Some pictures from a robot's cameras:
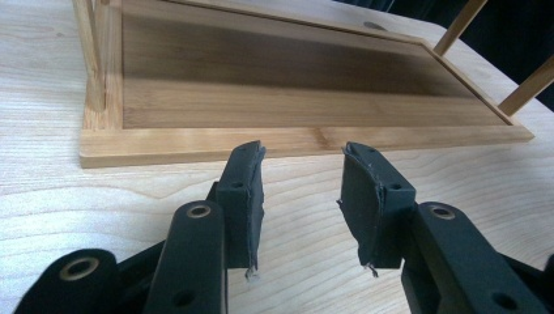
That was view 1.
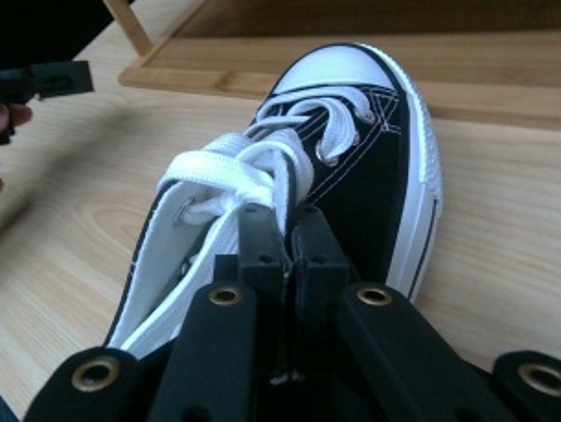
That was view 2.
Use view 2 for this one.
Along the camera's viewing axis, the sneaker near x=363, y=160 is 16.9 centimeters out.
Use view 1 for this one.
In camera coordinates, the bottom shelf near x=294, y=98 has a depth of 24.8 centimeters.
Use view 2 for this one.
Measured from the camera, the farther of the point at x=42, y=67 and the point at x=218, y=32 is the point at x=218, y=32.
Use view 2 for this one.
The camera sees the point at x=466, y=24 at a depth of 28.3 centimeters.
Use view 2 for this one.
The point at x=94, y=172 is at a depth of 32.9 centimeters.
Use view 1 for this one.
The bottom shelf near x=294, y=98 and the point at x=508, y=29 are 142.8 centimeters apart.
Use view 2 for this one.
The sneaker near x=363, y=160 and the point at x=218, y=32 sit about 30.1 centimeters from each other.
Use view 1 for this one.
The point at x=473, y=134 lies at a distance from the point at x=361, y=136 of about 15.4 centimeters.
